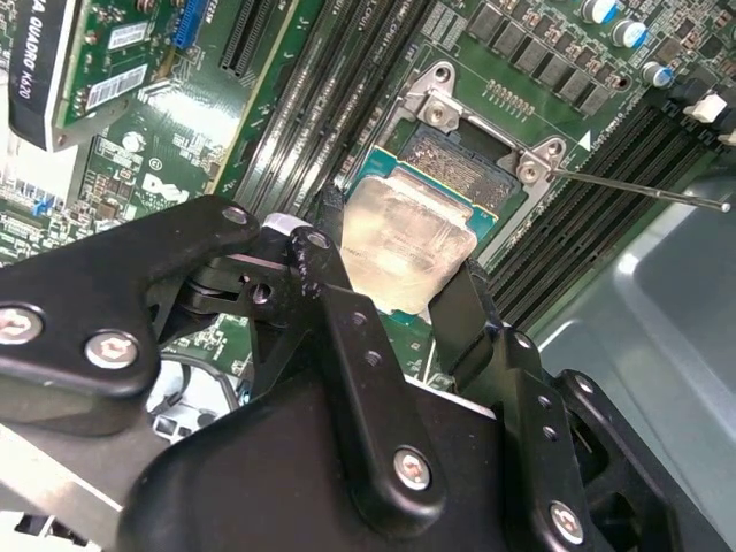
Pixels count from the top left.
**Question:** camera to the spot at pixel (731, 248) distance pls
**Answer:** 0.173 metres

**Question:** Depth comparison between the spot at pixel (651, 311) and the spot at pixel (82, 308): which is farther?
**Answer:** the spot at pixel (651, 311)

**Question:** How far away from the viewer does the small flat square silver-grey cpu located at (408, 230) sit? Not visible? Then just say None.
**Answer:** 0.141 metres

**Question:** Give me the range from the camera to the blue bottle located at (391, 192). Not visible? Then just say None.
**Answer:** None

